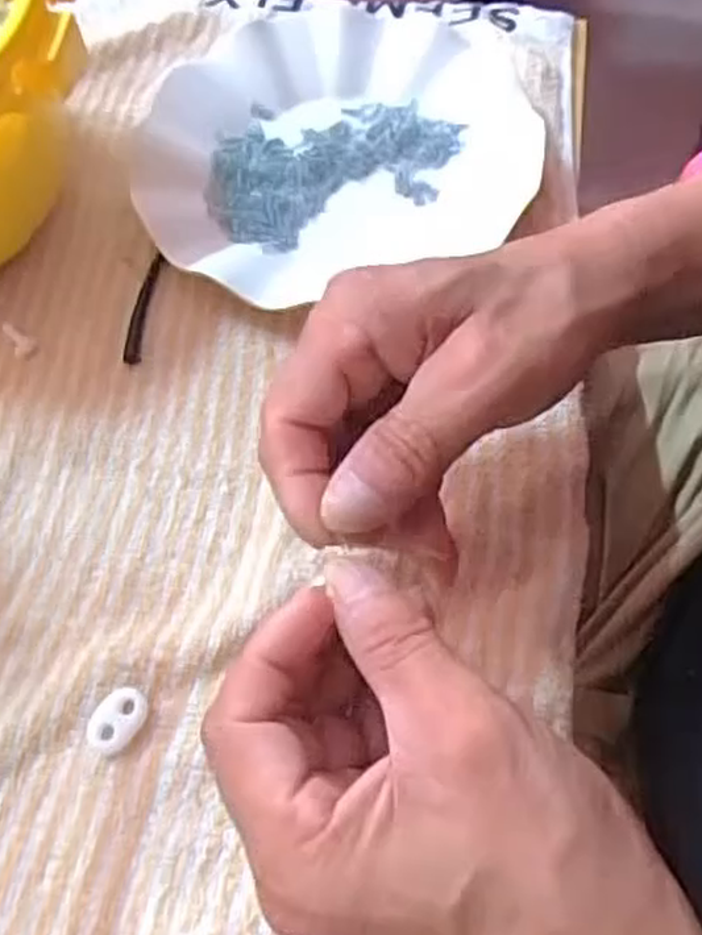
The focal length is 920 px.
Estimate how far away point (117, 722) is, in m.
0.307
